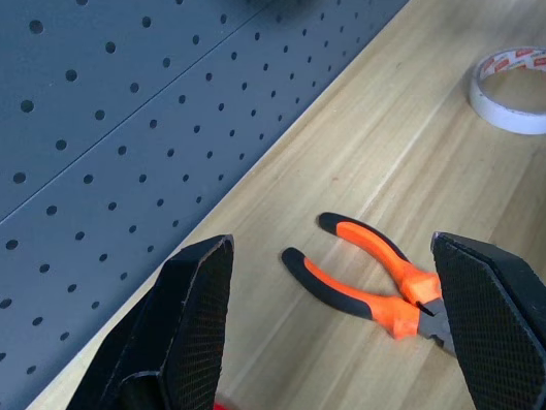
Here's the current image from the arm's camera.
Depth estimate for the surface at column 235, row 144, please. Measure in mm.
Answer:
330
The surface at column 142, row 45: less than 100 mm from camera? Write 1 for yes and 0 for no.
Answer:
0
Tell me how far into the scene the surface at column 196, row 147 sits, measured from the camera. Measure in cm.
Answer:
30
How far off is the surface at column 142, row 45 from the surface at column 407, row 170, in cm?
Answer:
20
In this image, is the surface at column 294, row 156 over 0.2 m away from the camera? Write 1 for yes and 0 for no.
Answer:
1
